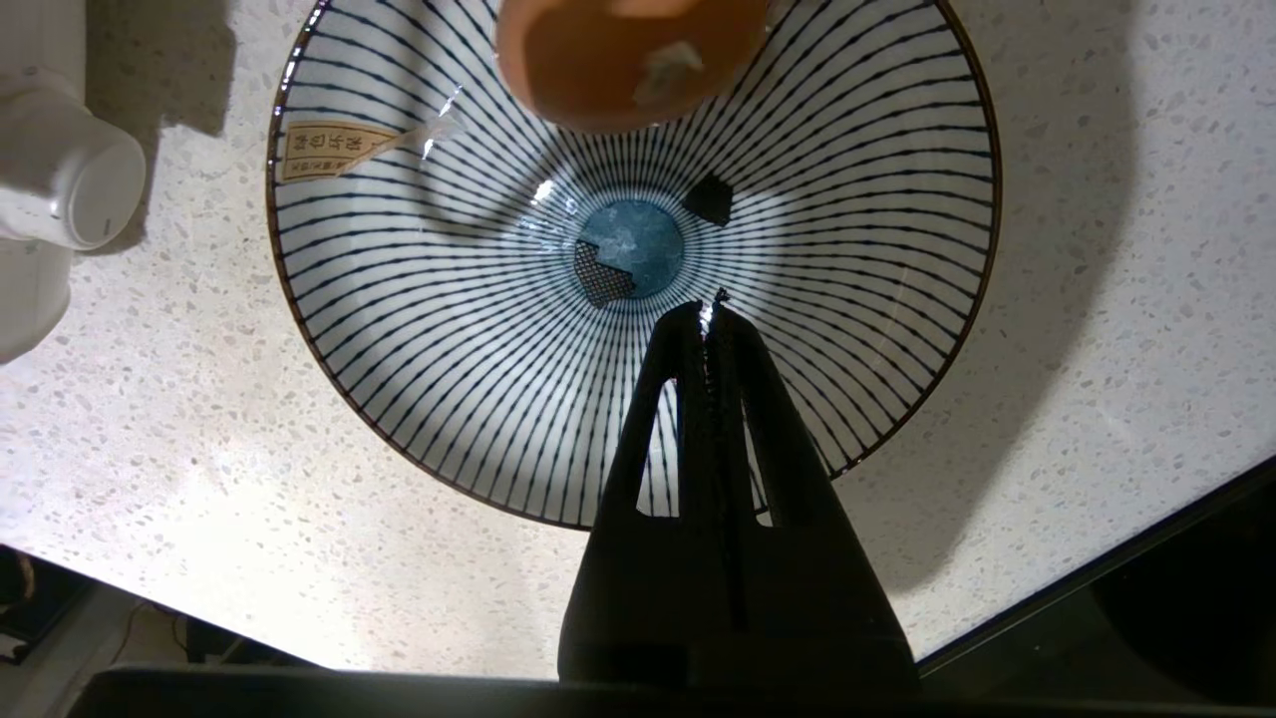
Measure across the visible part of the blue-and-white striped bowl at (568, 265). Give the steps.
Physical size ≈ 18.1 cm
Endpoints: (278, 265), (991, 265)
Size in pixels = 991 − 278 = 713 px
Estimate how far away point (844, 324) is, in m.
0.20
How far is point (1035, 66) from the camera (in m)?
0.17
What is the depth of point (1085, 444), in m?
0.23
